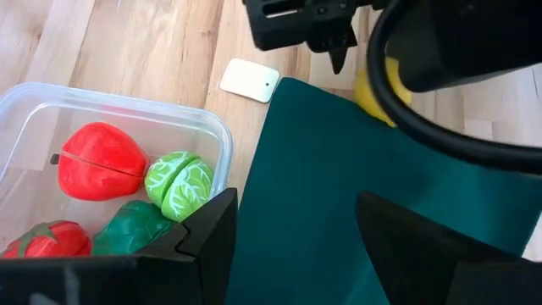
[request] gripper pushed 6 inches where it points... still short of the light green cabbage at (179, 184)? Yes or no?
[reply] no
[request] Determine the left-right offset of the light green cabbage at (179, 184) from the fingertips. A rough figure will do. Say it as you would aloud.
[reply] left: three inches
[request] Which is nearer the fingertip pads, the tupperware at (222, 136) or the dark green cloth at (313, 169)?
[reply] the tupperware
